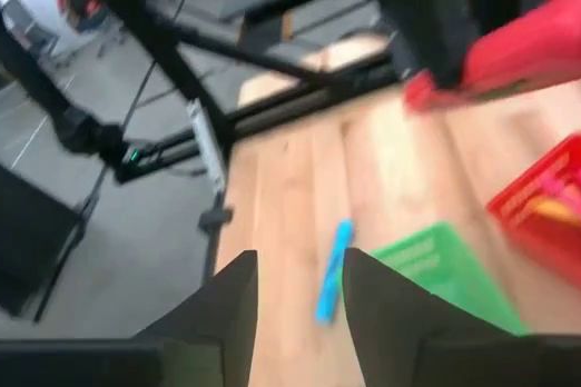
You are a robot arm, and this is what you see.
The side offset from the fingertips to the blue marker seen at (343, 235) works out to 79 millimetres right.
The lateral correction needed for the red basket seen at (565, 240) is to the right.
The forward offset of the blue marker seen at (343, 235) from the gripper's fingertips along the tool axis is 289 millimetres.
Looking down the gripper's axis, the fingertips are behind the red basket seen at (565, 240) by 192 millimetres.
